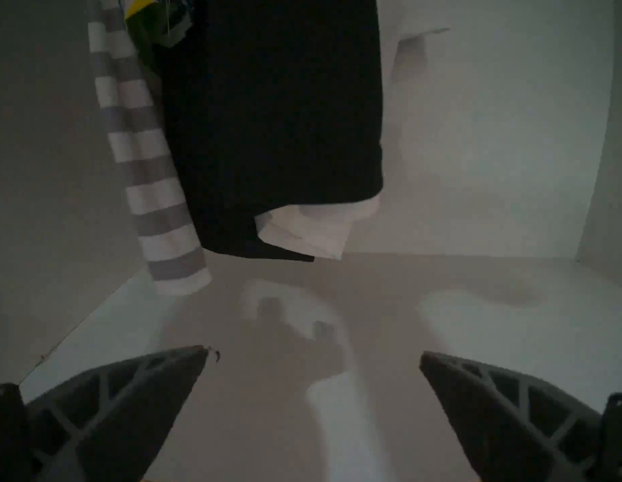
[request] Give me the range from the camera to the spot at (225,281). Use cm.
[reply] About 56.5 cm
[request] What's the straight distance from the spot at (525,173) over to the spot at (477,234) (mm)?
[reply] About 160 mm
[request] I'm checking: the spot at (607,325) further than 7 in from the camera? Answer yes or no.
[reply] Yes
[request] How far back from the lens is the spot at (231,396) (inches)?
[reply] About 12.3 in
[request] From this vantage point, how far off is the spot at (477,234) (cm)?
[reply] About 69.1 cm
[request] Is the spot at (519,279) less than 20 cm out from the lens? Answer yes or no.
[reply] No
